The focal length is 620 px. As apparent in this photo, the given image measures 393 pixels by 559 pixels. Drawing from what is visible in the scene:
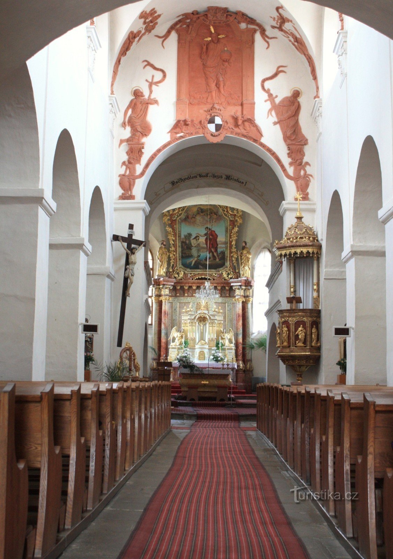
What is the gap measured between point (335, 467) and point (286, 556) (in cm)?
91

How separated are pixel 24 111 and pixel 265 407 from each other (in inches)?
208

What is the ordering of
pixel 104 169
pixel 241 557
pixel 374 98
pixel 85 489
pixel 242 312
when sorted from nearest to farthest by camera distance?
1. pixel 241 557
2. pixel 85 489
3. pixel 374 98
4. pixel 104 169
5. pixel 242 312

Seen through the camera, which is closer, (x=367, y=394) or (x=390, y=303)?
(x=367, y=394)

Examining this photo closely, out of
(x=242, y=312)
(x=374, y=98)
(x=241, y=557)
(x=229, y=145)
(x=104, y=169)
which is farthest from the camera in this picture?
(x=242, y=312)

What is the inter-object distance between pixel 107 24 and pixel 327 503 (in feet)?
34.0

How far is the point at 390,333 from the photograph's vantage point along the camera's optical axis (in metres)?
6.96

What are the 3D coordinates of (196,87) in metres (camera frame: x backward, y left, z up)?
(-14.18, 0.00, 4.39)

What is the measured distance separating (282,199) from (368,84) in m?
8.27

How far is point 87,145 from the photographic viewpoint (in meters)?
10.4

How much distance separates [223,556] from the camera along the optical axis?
3.19m

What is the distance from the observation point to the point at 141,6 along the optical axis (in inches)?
486

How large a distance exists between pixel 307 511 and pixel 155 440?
398cm

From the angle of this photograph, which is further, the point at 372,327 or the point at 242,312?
the point at 242,312

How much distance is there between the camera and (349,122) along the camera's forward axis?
977cm

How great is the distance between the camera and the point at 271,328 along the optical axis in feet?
57.7

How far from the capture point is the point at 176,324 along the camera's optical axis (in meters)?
24.4

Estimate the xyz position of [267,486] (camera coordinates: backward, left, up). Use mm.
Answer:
(-5094, -586, -1695)

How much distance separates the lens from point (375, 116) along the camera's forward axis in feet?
26.2

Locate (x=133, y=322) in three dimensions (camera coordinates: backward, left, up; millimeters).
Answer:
(-13508, 1364, -946)

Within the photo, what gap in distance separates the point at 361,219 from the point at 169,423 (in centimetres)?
455

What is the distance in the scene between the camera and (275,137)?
13984mm

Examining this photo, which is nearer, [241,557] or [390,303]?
[241,557]
